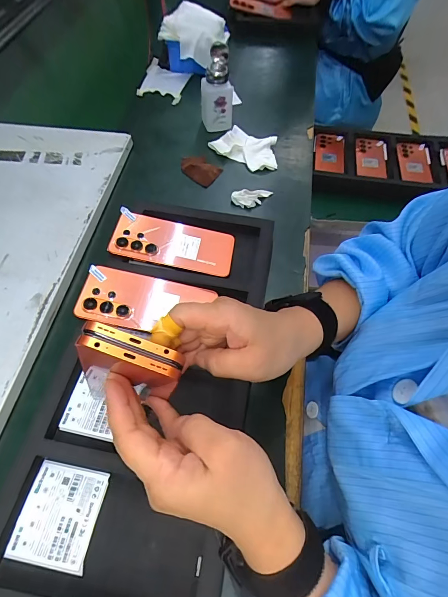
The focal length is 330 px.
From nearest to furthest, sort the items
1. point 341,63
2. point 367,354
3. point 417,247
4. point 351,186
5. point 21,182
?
point 367,354 < point 417,247 < point 21,182 < point 351,186 < point 341,63

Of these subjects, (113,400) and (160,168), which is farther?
(160,168)

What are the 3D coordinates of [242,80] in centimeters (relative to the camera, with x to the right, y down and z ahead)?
(4.4, -52.4, 80.2)

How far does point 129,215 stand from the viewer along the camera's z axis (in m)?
0.484

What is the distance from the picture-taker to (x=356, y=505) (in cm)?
23.5

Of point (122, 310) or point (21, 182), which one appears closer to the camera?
point (122, 310)

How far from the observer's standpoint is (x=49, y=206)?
524mm

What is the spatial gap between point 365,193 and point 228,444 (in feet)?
2.830

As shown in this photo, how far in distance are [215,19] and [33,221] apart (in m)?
0.502

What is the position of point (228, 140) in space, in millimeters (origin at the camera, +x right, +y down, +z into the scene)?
(8, -296, 626)

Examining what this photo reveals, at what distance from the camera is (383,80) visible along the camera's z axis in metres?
1.325

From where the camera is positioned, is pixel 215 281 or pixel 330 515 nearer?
pixel 330 515

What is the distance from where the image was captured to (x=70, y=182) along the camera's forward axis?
55.0 cm

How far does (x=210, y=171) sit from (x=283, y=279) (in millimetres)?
253

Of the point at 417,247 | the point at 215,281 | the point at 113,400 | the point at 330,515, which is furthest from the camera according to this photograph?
the point at 215,281

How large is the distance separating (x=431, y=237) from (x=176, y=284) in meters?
0.292

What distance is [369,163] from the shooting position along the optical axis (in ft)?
3.097

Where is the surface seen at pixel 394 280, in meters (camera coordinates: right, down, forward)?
(0.170, -0.018, 0.334)

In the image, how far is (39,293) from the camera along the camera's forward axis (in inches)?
17.45

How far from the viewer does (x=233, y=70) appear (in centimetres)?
75.3

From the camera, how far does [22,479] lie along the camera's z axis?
331 mm

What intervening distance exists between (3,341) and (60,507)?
7.97 inches

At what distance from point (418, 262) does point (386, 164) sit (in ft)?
2.765
